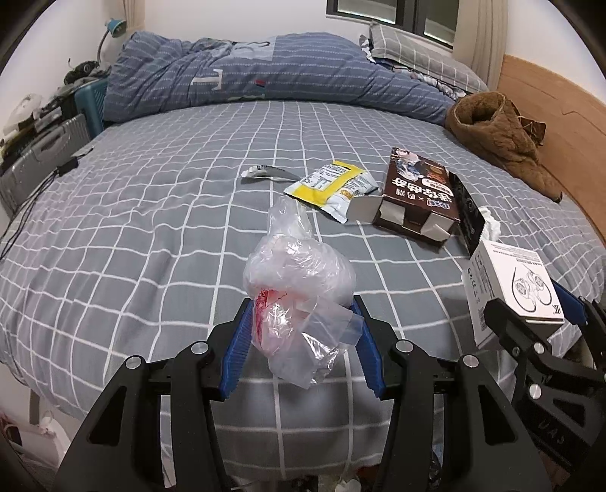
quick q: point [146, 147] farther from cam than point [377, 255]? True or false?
true
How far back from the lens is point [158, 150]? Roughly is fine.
Estimated at 0.40 m.
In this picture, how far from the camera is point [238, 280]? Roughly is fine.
It's 0.19 m away.
